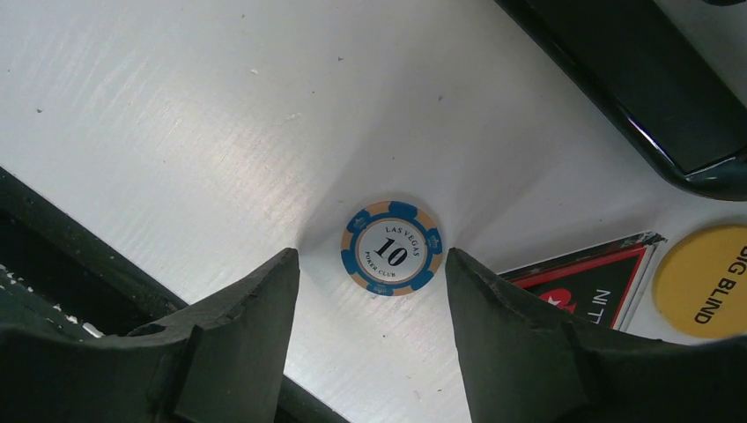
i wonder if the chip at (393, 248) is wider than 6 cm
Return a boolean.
false
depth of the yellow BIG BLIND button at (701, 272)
144 mm, roughly.
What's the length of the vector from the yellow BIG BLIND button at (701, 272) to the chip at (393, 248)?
approx 118 mm
